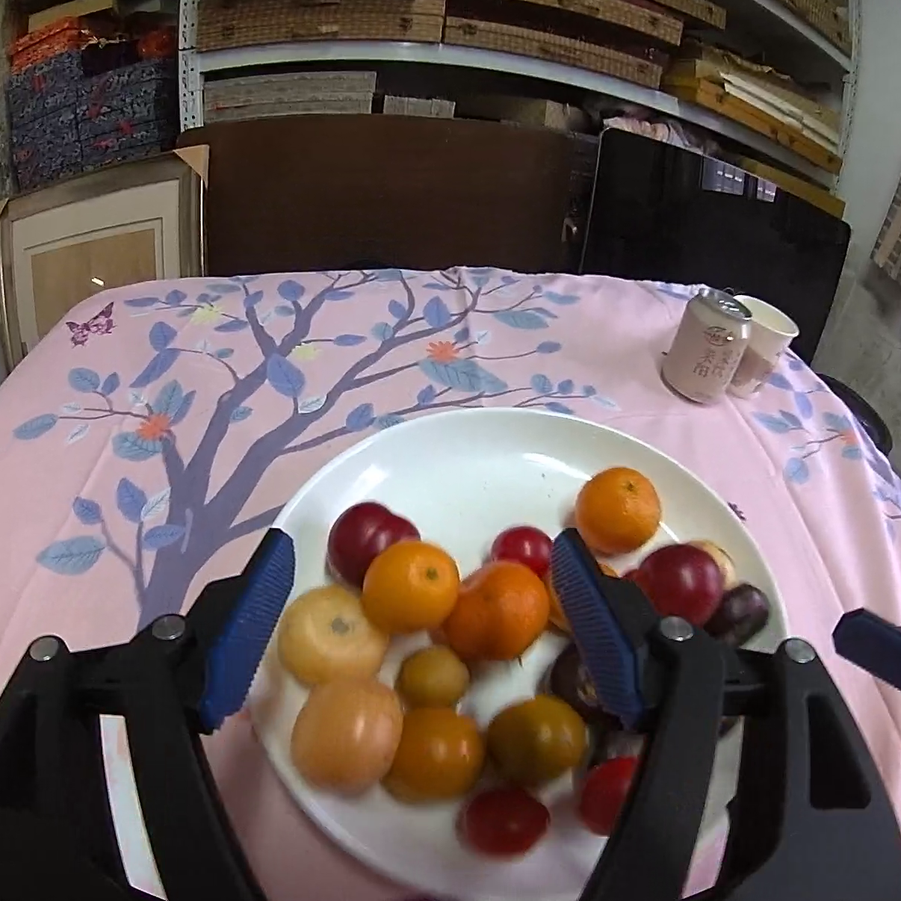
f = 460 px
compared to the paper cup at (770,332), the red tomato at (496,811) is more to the left in this shot.
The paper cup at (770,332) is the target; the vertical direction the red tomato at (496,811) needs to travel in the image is up.
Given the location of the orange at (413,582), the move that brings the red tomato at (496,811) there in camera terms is 2.8 cm to the left, 7.3 cm up and 4.6 cm forward.
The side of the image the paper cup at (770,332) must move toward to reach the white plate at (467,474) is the left.
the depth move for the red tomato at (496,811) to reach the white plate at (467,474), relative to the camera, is farther
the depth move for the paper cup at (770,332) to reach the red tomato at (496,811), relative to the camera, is closer
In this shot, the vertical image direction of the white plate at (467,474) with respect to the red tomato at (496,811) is up.
